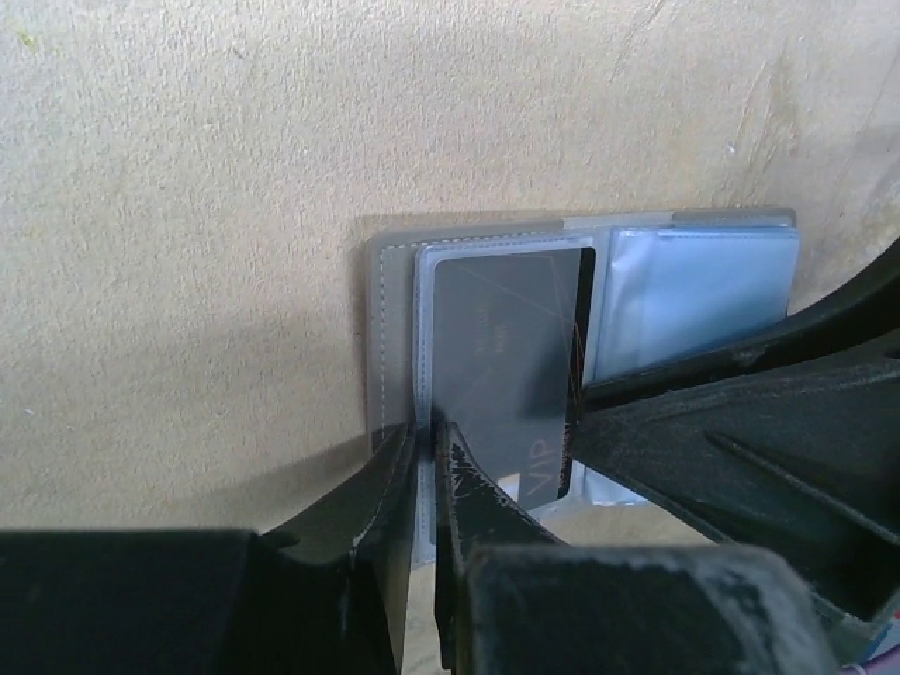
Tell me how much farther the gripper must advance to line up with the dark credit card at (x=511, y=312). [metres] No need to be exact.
0.03 metres
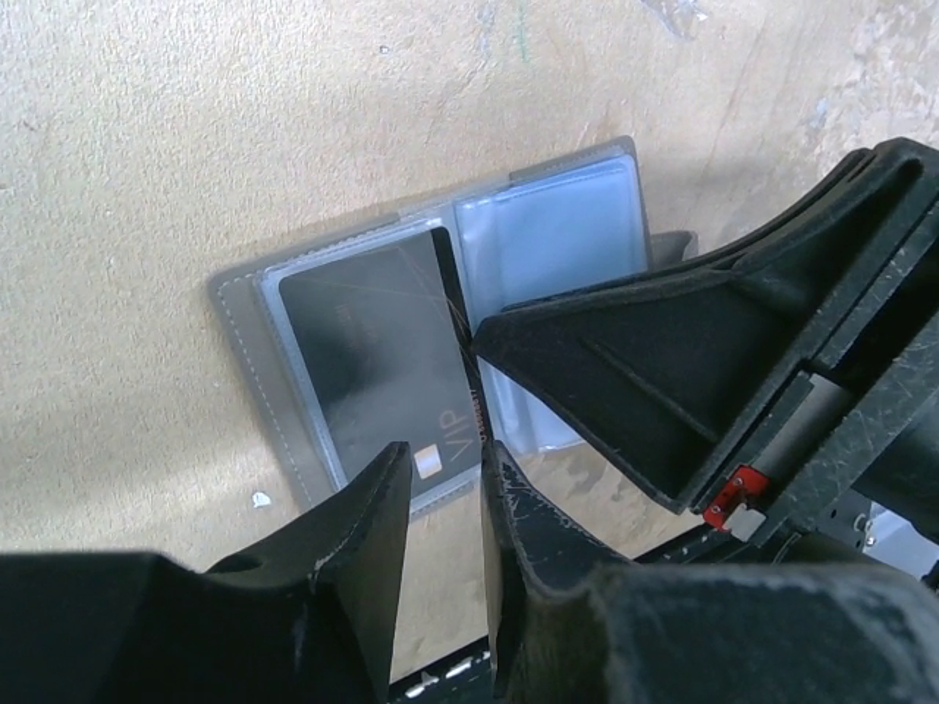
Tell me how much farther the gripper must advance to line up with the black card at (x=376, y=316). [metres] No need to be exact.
0.04 metres
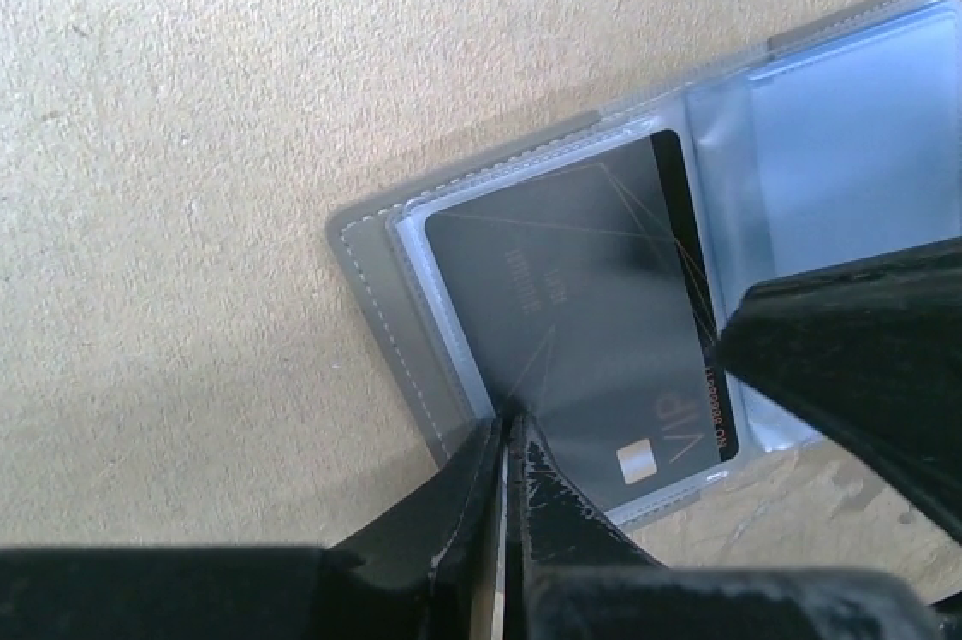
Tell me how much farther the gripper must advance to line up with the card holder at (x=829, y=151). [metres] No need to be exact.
0.05 metres
